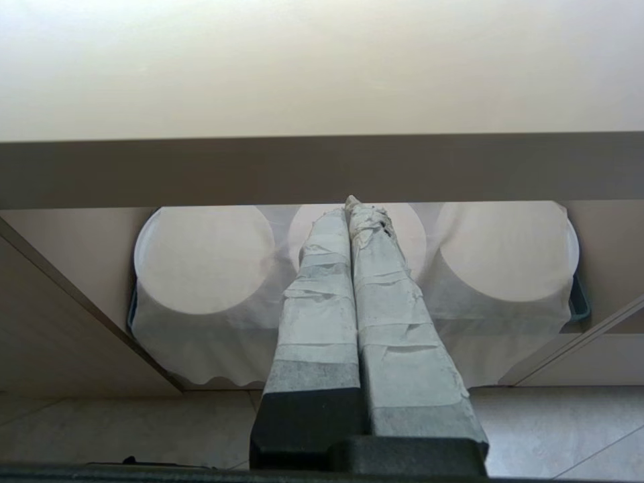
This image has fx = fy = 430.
The surface at (271,149) lies at a distance from the surface at (139,335) of about 0.541 m.
The surface at (512,335) is at a depth of 0.754 m.
Measured from the camera, the farther of the surface at (399,223) and the surface at (551,373) is the surface at (551,373).
The surface at (139,335) is at a depth of 0.738 m.
Looking through the camera, the surface at (240,363) is about 0.836 m away.
Comparing how far the surface at (271,149) and the surface at (298,206) are from the camera, the farther is the surface at (298,206).
The real-world distance between the surface at (298,206) and the surface at (240,363) is approximately 0.326 m.
The actual distance between the surface at (551,373) and the surface at (399,223) is close to 0.547 m.
